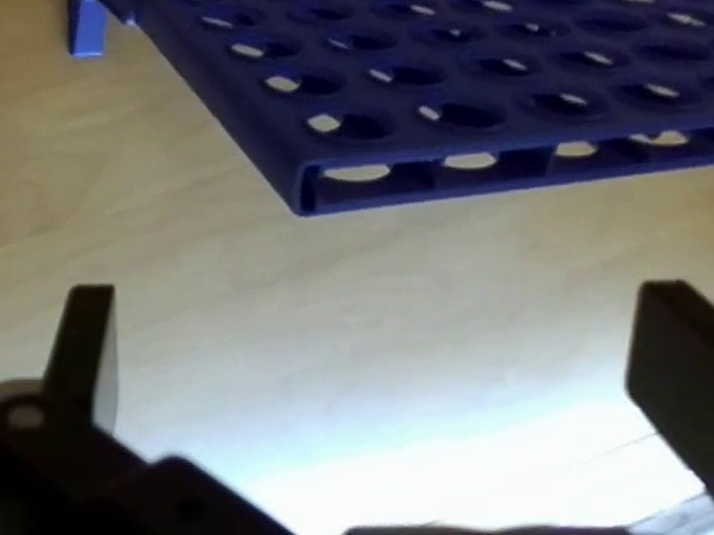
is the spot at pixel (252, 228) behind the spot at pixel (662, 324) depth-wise yes
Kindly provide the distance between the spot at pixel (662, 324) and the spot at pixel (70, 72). 354 mm
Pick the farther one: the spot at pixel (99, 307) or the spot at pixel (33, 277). the spot at pixel (33, 277)
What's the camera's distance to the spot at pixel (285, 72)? 286 mm
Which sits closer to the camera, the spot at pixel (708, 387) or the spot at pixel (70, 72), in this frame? the spot at pixel (708, 387)
